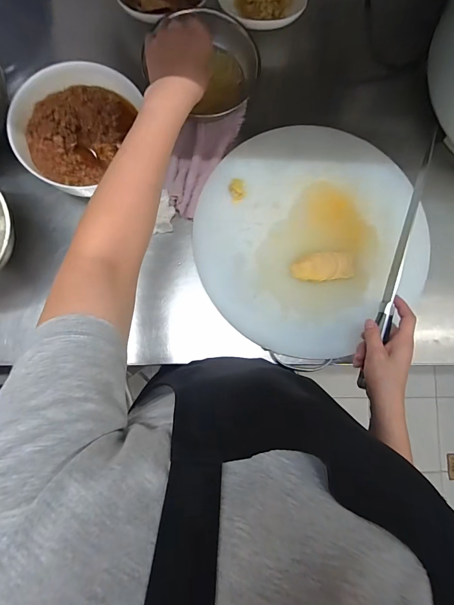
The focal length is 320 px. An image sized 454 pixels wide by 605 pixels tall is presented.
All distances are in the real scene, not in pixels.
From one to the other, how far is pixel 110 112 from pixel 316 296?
1.341 ft

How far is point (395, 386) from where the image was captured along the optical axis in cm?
39.5

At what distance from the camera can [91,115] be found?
1.548 ft

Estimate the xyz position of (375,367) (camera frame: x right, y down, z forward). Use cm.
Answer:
(18.8, 8.2, 40.8)

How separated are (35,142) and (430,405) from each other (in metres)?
1.585

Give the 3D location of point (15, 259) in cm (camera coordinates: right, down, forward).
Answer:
(-34.2, -6.9, 52.1)

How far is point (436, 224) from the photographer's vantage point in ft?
1.914

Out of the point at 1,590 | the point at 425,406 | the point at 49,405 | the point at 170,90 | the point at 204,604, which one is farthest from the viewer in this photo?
the point at 425,406

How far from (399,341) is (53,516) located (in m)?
0.406

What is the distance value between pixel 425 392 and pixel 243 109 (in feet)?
4.406

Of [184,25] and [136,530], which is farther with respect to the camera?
[184,25]

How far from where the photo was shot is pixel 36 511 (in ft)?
0.432

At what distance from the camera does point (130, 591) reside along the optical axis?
0.438ft

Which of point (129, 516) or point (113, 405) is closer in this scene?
point (129, 516)

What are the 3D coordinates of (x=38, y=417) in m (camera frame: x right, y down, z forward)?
(-0.102, 0.062, 0.174)

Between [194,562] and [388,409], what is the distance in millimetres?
323

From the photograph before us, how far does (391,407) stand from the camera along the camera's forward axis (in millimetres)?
392

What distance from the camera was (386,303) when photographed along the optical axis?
0.444m

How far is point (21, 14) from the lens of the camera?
1.670ft

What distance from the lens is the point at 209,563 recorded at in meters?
0.149

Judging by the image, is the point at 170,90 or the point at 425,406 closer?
the point at 170,90

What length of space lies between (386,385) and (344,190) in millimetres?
302

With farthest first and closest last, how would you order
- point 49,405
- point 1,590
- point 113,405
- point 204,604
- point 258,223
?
1. point 258,223
2. point 113,405
3. point 49,405
4. point 204,604
5. point 1,590
